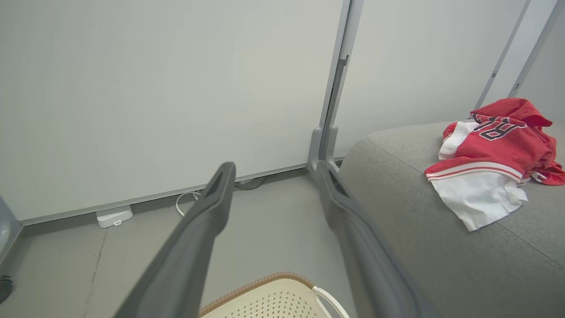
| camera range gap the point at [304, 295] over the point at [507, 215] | 9 centimeters |
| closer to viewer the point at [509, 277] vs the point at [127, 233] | the point at [509, 277] |
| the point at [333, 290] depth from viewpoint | 53 centimeters |
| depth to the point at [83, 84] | 45 centimeters |
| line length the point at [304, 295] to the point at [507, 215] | 36 centimeters |
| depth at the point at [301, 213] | 75 centimeters |
